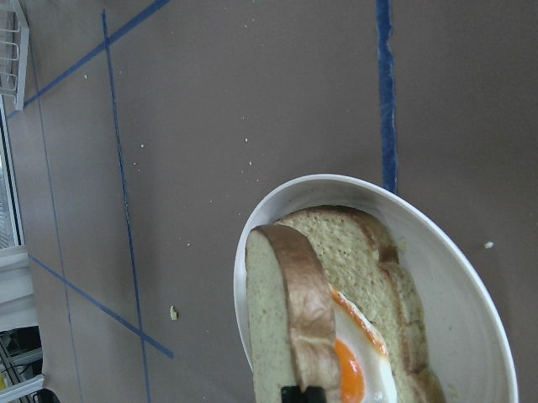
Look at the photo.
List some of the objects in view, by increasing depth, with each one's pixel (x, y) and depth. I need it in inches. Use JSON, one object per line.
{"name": "white bowl", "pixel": [472, 359], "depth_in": 7.7}
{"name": "fried egg", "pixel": [361, 351], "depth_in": 8.5}
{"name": "white wire rack", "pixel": [14, 30], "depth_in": 32.5}

